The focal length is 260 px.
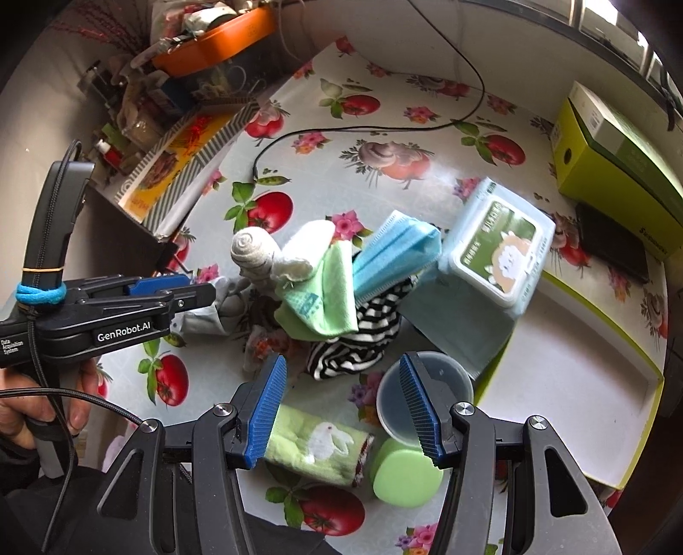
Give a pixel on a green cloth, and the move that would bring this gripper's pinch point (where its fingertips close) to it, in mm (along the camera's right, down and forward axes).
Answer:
[325, 299], offset (-13, -29, 69)

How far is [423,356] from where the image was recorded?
17.5cm

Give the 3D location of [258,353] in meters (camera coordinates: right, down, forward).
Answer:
(-0.078, 0.060, 0.235)

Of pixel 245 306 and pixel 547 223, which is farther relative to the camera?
pixel 245 306

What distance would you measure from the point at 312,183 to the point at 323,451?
0.304 meters

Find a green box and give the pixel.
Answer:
(619, 162)

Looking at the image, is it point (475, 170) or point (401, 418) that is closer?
point (401, 418)

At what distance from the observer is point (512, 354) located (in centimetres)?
21.0

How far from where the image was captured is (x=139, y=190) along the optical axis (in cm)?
43.3

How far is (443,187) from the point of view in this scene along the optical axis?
285 mm

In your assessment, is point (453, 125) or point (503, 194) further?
point (453, 125)

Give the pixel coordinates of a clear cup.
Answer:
[395, 400]

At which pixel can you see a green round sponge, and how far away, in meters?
[406, 470], 0.150 meters

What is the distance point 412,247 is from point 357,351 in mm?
98

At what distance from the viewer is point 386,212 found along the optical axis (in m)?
0.287

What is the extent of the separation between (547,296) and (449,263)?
143mm

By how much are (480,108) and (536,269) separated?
1.131 ft

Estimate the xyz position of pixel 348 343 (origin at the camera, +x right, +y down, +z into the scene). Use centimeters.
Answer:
(0.6, 4.2, 20.4)

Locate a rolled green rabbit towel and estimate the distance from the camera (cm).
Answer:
(316,444), 19.4 cm

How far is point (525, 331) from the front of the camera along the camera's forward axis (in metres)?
0.213

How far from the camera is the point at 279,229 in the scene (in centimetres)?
30.8

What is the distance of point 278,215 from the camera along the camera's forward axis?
1.032 ft

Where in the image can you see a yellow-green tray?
[598, 342]
